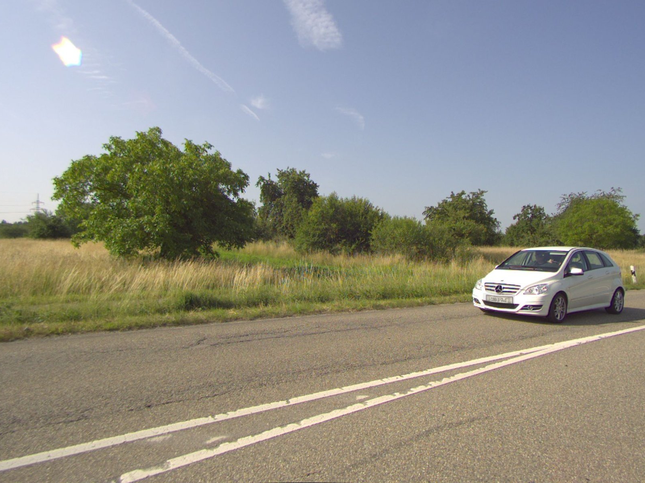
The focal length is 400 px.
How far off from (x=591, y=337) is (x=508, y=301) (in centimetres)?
278

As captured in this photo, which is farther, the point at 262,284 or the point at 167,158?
the point at 167,158

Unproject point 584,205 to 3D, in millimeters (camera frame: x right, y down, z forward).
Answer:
(34282, -4607, 53389)

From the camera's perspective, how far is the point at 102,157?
65.4ft

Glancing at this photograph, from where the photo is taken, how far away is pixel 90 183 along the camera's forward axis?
1969 centimetres

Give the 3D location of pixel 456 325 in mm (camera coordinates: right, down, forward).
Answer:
(2497, 1510, 7482)

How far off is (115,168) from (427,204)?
145 feet

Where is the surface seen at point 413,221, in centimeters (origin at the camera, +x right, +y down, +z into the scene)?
(708, -152, 3147)

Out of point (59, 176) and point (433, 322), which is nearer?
point (433, 322)

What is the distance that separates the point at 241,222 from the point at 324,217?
14.6 metres

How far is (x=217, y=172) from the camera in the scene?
2088 centimetres

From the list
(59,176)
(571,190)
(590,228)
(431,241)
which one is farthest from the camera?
(571,190)

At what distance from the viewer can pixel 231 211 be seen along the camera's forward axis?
81.7ft

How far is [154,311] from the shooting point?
8.56 m

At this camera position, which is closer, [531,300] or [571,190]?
[531,300]

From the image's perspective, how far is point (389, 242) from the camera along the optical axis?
3305 cm

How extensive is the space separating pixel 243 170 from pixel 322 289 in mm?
14376

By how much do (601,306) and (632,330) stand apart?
11.3 feet

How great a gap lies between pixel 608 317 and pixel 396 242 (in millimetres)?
23341

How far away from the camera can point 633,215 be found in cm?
5180

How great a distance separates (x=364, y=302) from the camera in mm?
9675

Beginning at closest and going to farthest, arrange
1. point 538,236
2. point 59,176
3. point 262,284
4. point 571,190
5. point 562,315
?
1. point 562,315
2. point 262,284
3. point 59,176
4. point 538,236
5. point 571,190

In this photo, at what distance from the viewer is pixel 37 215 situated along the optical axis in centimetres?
6727
